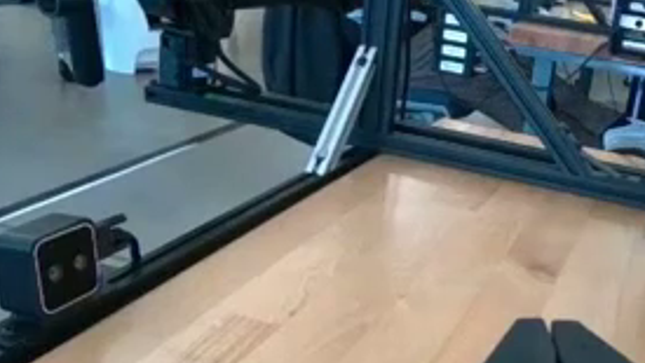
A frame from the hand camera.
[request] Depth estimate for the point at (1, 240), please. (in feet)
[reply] 1.4 feet
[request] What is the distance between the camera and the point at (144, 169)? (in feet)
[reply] 10.7 feet
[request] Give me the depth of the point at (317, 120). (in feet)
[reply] 2.8 feet
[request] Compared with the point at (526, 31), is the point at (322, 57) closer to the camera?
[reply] No
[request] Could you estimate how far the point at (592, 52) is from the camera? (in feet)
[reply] 6.0 feet
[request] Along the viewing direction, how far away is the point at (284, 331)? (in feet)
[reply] 1.5 feet
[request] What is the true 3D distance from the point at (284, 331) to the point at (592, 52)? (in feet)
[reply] 5.1 feet
